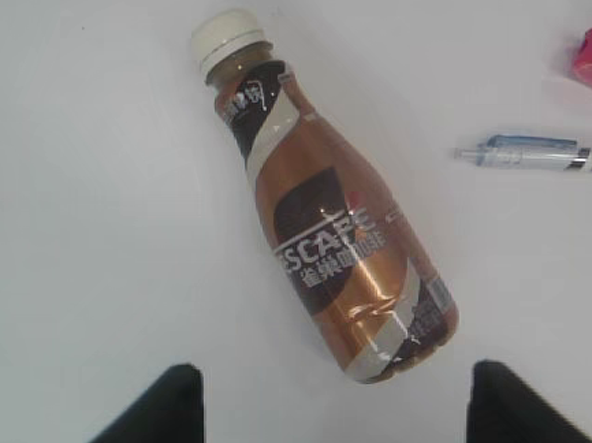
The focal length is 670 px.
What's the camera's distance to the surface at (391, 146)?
~32.3 cm.
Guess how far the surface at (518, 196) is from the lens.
~32.5 cm.
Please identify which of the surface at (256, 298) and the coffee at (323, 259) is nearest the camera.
The coffee at (323, 259).
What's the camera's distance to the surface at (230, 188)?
~32.2 cm.
